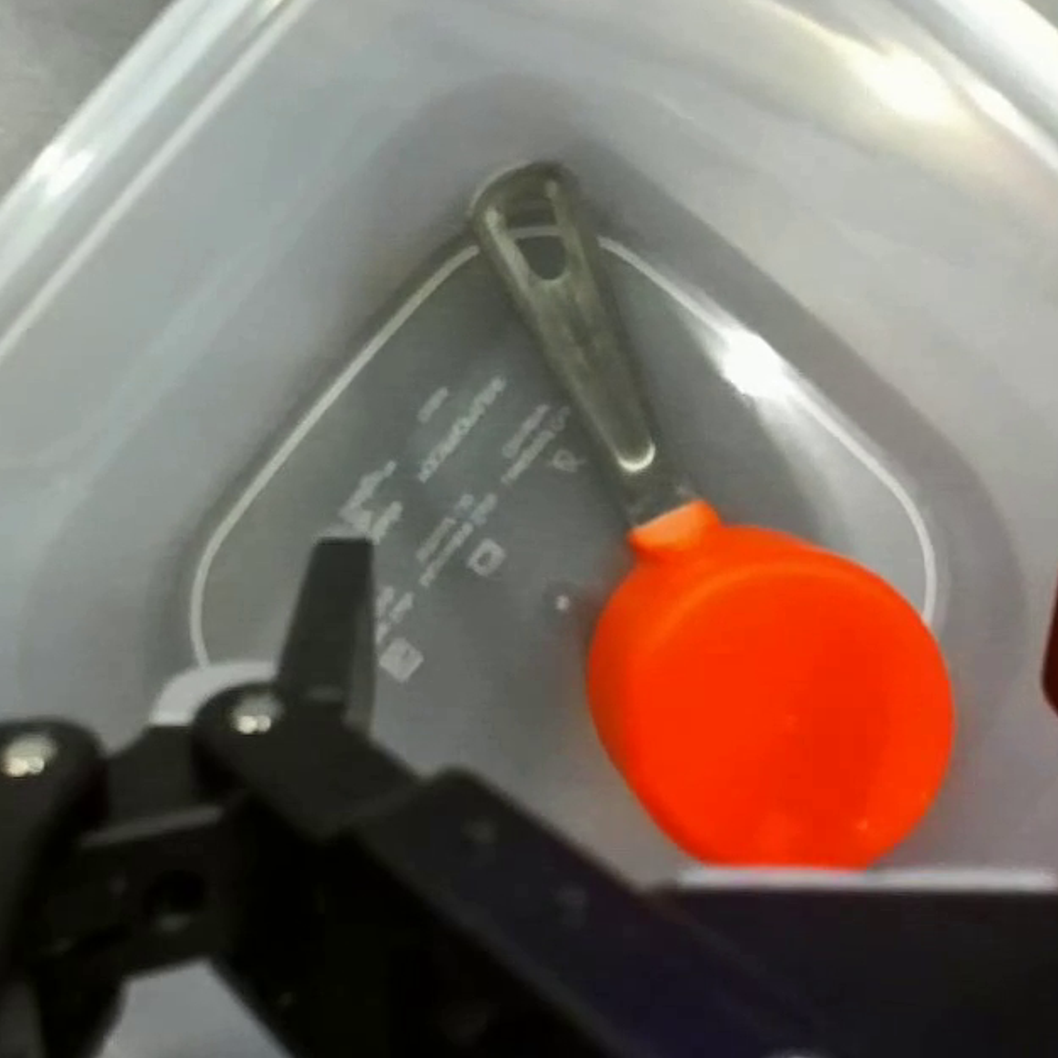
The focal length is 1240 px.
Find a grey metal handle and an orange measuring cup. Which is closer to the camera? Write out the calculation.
Grey metal handle: at (529, 227), depth ≈ 21.5 cm
Orange measuring cup: at (769, 698), depth ≈ 18.5 cm
Depths: 18.5 < 21.5
Closer: orange measuring cup
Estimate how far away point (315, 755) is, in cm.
10.6
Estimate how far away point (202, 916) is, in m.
0.11
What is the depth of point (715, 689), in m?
0.18
